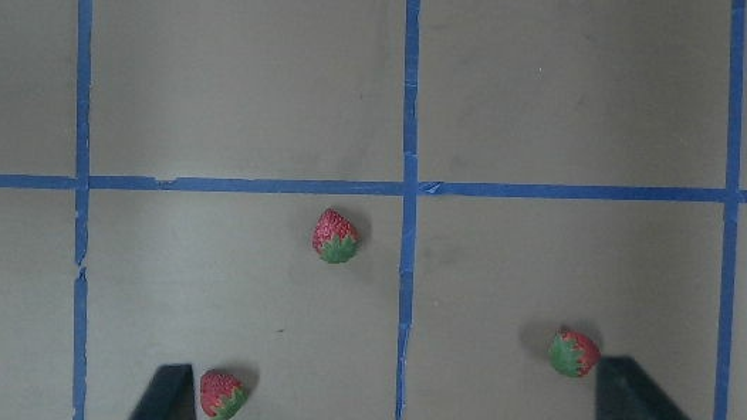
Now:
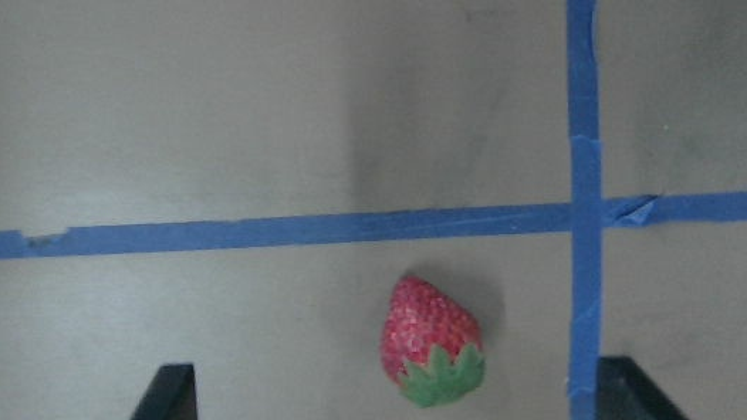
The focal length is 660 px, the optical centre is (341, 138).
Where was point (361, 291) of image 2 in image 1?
[307, 216]
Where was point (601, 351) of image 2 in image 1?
[415, 252]
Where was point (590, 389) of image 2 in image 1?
[409, 270]
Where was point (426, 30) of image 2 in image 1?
[343, 101]
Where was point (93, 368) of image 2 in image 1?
[180, 243]
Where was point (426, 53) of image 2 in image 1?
[342, 111]
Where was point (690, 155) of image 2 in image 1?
[457, 164]
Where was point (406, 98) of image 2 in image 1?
[332, 130]
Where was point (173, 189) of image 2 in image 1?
[226, 163]
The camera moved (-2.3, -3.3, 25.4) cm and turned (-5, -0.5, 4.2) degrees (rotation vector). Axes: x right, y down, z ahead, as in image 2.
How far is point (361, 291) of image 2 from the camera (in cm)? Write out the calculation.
Same point in image 1: (307, 216)
Lens distortion: small
With the camera's turn undone = (307, 216) rotated by (5, 0.5, -4.2) degrees = (317, 160)
Parallax in y = 160 - 291 = -131 px
Pixels from centre = 160 - 138 = 22 px
Depth = (focal length × move down - pixels from centre × move ahead) / parallax = (660 × (-3.3) - 22 × 25.4) / (-131) = (-2178 - 558.8) / (-131) = -2736.8 / (-131) = 20.9 cm
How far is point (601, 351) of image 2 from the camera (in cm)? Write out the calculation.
Same point in image 1: (415, 252)
Lens distortion: small
With the camera's turn undone = (415, 252) rotated by (5, 0.5, -4.2) degrees = (426, 188)
Parallax in x = 426 - 601 = -175 px
Pixels from centre = 426 - 341 = 85 px
Depth = (focal length × move right - pixels from centre × move ahead) / parallax = (660 × (-2.3) - 85 × 25.4) / (-175) = (-1518 - 2159) / (-175) = -3677 / (-175) = 21.0 cm
